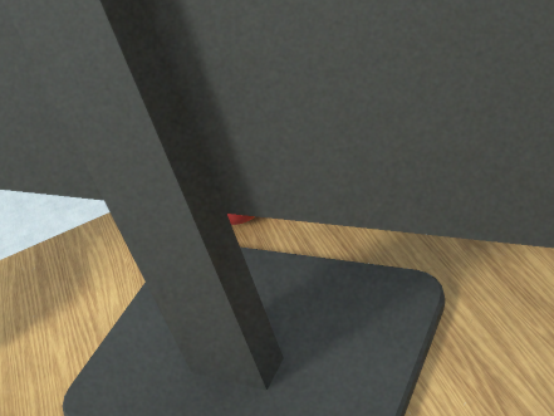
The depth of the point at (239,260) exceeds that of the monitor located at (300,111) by 84 millimetres.
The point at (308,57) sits 329 millimetres from the camera.
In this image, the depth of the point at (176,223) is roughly 401 millimetres.
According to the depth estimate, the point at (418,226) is 368 millimetres from the camera.
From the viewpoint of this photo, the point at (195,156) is 389 millimetres away.
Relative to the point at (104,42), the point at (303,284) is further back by 203 millimetres.
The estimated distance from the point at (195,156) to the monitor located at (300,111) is 66 millimetres.
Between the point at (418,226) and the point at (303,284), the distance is 182 millimetres.
